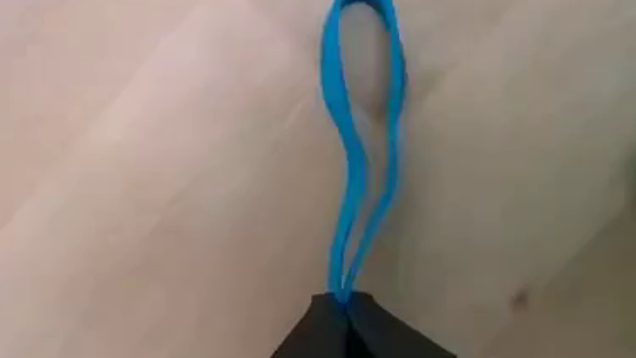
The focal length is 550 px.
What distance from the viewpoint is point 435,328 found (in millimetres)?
118

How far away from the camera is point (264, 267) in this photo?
0.12 meters

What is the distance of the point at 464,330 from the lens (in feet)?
0.39

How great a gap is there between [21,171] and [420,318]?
90 mm

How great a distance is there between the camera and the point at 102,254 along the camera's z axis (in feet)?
0.37

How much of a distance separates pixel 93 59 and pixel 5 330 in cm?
6.2

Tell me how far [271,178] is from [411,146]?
0.03 m

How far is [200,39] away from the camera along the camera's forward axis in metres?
0.11

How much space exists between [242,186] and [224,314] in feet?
0.09

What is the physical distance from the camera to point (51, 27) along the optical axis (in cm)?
11.1

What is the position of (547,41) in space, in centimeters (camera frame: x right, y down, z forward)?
(4.6, -2.7, 11.5)

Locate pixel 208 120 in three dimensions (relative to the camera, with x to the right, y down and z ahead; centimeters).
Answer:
(-2.3, -1.2, 11.3)

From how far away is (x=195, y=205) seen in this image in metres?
0.11

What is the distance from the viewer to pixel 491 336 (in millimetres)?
118
